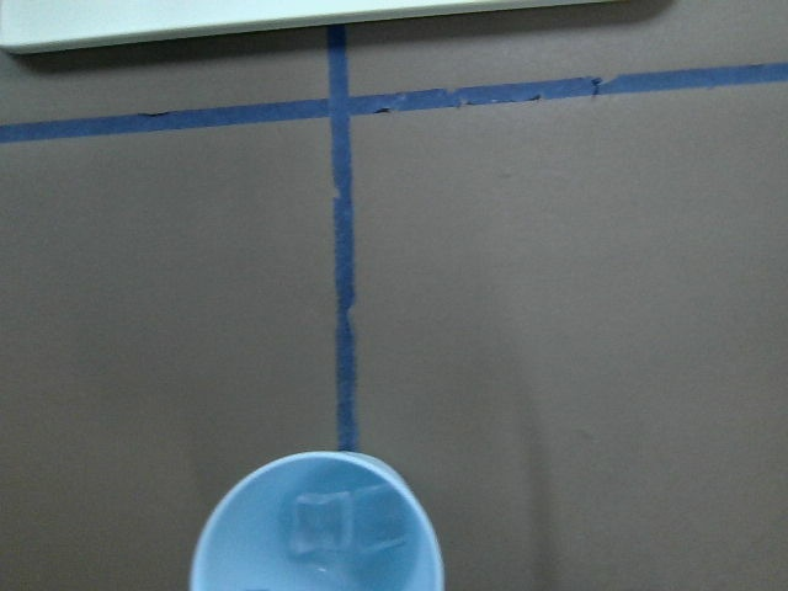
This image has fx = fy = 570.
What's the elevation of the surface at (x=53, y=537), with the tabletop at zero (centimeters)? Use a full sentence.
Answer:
The surface at (x=53, y=537) is 0.0cm above the tabletop.
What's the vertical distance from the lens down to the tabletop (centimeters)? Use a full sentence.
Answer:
The camera is 26.7cm above the tabletop.
